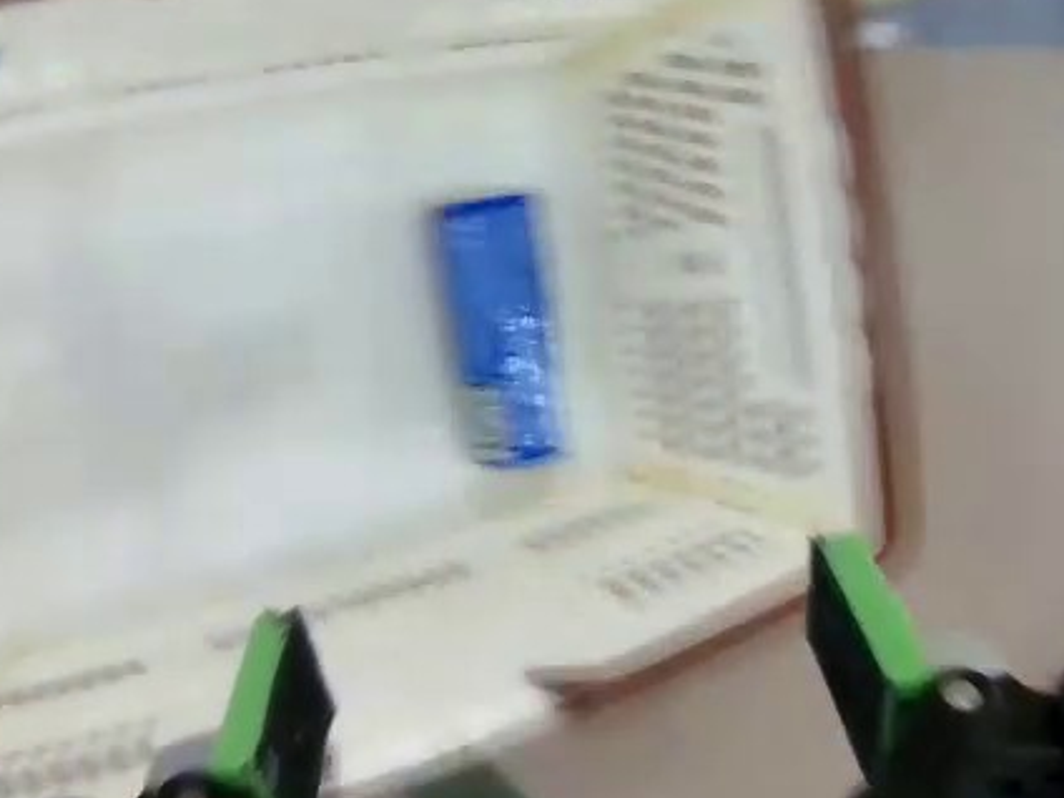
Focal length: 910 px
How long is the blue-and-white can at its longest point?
roughly 5.5 in
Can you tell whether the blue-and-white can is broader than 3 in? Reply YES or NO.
NO
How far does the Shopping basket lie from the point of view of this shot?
roughly 12.4 in
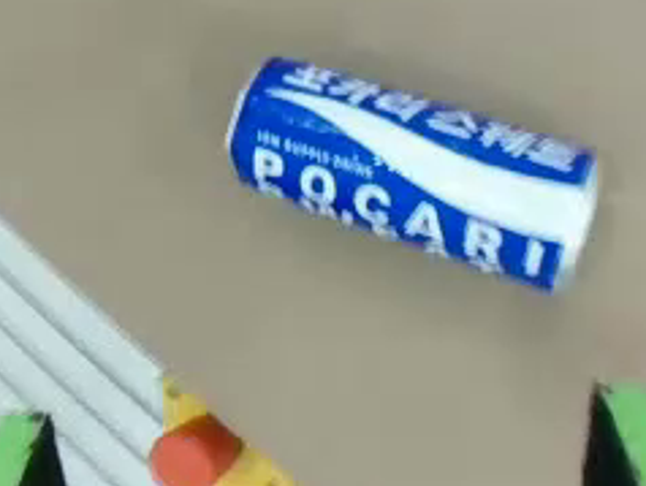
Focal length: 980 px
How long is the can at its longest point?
roughly 5.4 in
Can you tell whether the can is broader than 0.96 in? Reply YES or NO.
YES
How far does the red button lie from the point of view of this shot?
roughly 18.4 in
